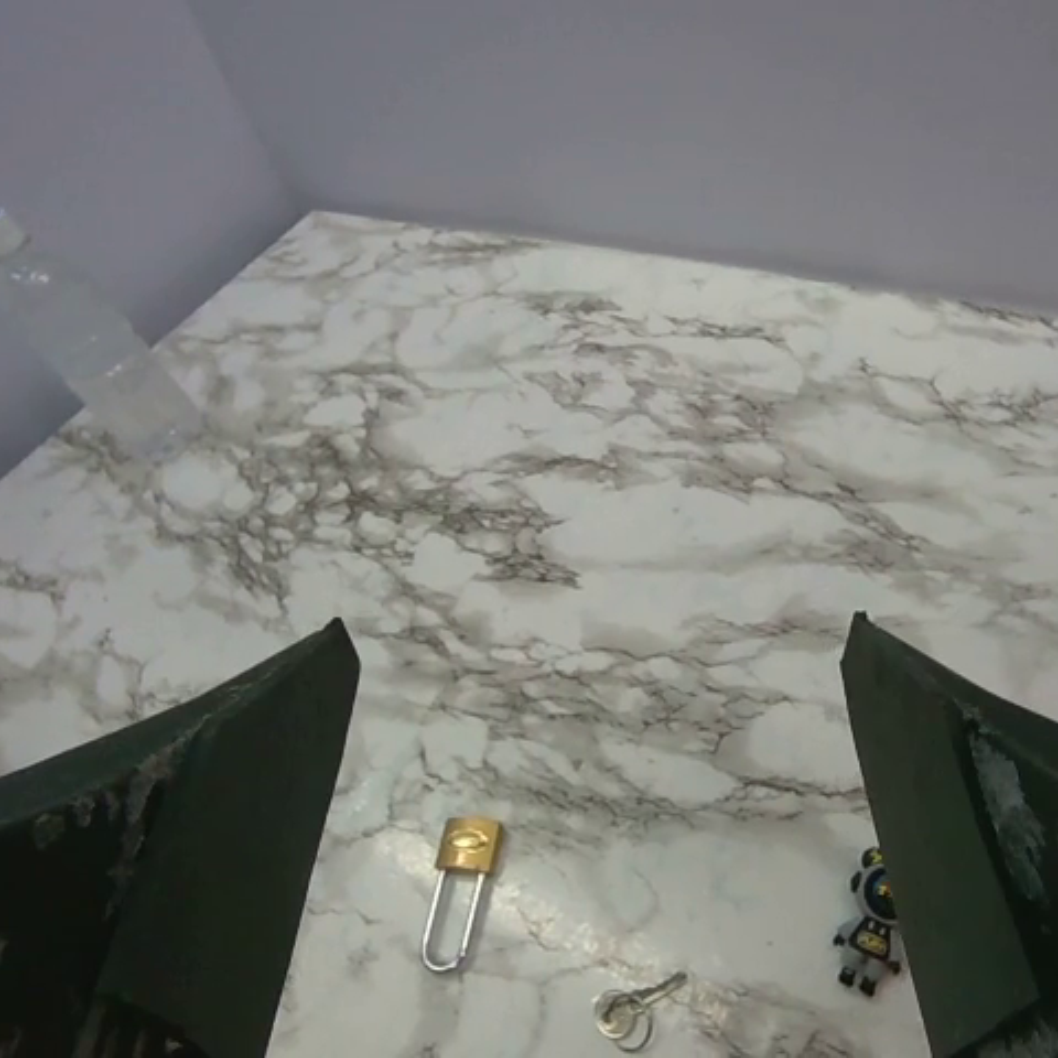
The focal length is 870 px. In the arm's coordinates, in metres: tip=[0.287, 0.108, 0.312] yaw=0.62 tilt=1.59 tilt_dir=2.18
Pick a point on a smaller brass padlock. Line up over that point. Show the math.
Smaller brass padlock: at (472, 838)
Where the gripper would land: (750, 1031)
Gap right in the image: about -0.131 m
Gap up in the image: about 0.092 m
Image right, in the arm's axes = (cos(yaw), sin(yaw)) = (cos(0.62), sin(0.62)) = (0.814, 0.581)
Image up, in the arm's axes = (-sin(yaw), cos(yaw)) = (-0.581, 0.814)
Move = gap right * image right + gap up * image up = -0.131 * (0.814, 0.581) + 0.092 * (-0.581, 0.814) = (-0.160, -0.001) m
Goal = tip + move = (0.287, 0.108) + (-0.160, -0.001) = (0.127, 0.107) m
Distance to move = sqrt((-0.160)^2 + (-0.001)^2) = 0.160 m
Already lined up (within 0.02 m)? 0.160 >= 0.02, so no
